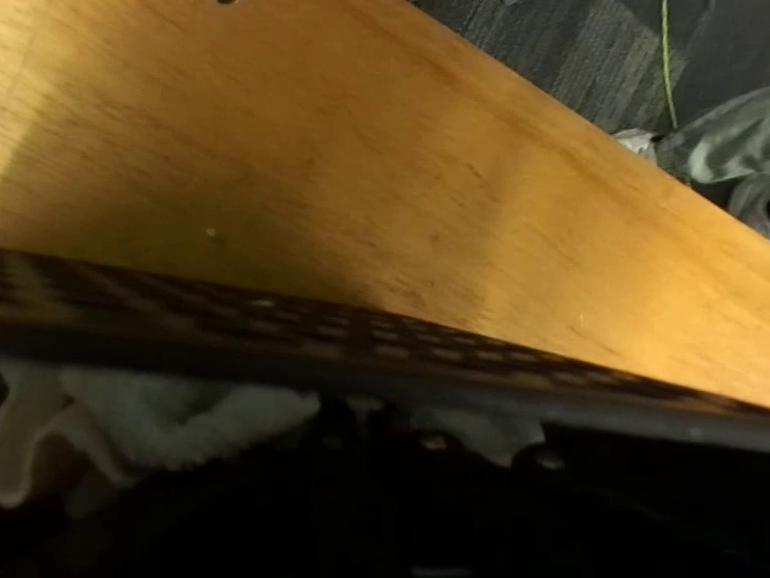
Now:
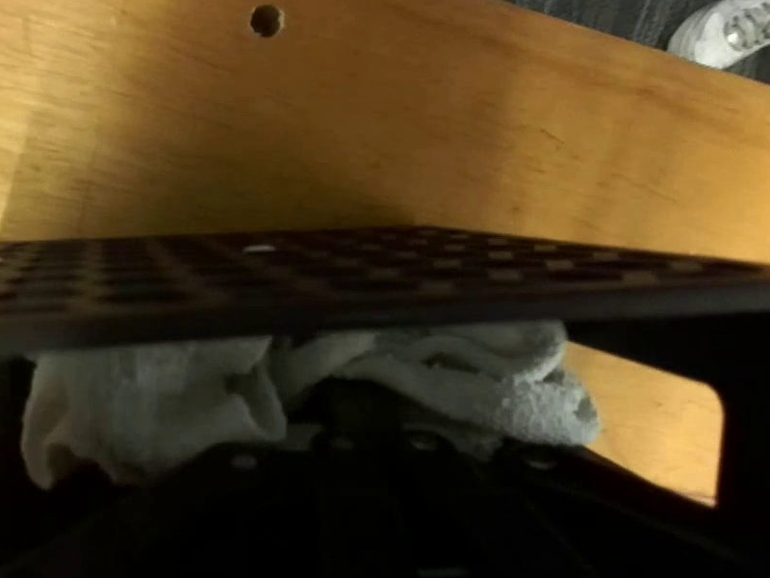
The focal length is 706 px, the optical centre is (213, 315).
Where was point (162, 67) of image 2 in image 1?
[108, 5]
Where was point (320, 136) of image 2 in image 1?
[259, 119]
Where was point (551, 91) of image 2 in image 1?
[484, 130]
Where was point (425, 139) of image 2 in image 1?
[362, 148]
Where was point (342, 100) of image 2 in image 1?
[287, 88]
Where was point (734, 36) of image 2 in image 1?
hidden
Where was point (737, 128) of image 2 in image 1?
[636, 206]
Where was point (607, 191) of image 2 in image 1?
[519, 239]
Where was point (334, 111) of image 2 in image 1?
[278, 97]
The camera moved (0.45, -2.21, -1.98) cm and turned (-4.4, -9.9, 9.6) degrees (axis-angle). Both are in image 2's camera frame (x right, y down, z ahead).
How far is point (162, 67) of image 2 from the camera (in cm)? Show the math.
Match in image 1: (108, 5)
Lens distortion: small
With the camera's turn undone = (108, 5) rotated by (4.4, 9.9, -9.6) degrees = (173, -43)
Parallax in y = -43 - 67 = -110 px
Pixels from centre = -43 - 315 = -358 px
Depth = (focal length · move down - pixels from centre · move ahead) / parallax = (706 · (-2.21) - (-358) · (-1.98)) / (-110) = (-1560.26 - 708.84) / (-110) = -2269.1 / (-110) = 20.6 cm
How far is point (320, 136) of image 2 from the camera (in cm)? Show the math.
Match in image 1: (259, 119)
Lens distortion: small
With the camera's turn undone = (259, 119) rotated by (4.4, 9.9, -9.6) degrees = (346, 38)
Parallax in y = 38 - 136 = -98 px
Pixels from centre = 38 - 315 = -277 px
Depth = (focal length · move down - pixels from centre · move ahead) / parallax = (706 · (-2.21) - (-277) · (-1.98)) / (-98) = (-1560.26 - 548.46) / (-98) = -2108.72 / (-98) = 21.5 cm
